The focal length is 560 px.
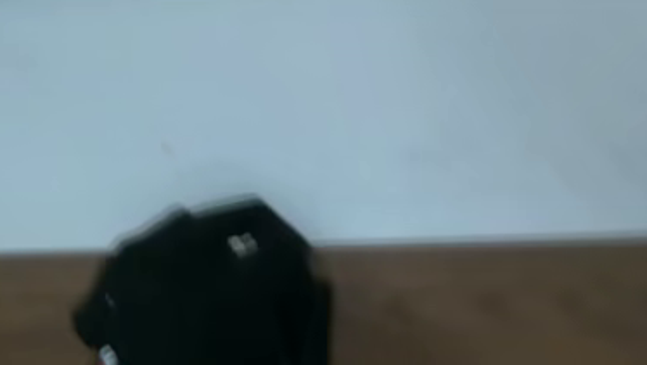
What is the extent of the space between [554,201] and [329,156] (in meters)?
0.284

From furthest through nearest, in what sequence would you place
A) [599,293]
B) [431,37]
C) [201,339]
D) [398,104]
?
[599,293], [398,104], [431,37], [201,339]

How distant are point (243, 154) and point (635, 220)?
497 mm

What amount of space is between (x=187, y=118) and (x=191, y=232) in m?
0.127

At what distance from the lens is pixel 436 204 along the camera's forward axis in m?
0.693

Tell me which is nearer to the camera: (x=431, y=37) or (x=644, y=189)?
(x=431, y=37)

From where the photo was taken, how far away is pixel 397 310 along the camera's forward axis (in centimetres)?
66.1

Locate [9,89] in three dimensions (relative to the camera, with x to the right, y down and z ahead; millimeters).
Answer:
(-332, -98, 605)

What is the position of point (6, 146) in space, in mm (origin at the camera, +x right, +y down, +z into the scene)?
(-366, -41, 654)

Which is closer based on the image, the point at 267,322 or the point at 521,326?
the point at 267,322

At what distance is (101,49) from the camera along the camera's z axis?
22.57 inches

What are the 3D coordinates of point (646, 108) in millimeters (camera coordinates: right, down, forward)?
(344, -79, 598)

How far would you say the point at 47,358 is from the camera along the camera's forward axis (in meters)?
0.640

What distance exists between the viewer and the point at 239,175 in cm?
67.3

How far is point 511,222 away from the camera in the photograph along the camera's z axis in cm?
71.0

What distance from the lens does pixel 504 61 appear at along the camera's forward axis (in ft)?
1.869

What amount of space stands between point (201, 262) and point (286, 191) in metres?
0.159

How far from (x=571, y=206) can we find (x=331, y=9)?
1.265ft

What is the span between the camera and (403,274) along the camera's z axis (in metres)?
0.702

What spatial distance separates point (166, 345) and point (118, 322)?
58mm

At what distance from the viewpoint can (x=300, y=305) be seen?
0.610 m

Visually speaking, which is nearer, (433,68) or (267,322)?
(267,322)

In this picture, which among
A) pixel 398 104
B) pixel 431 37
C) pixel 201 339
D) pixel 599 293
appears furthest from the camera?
pixel 599 293
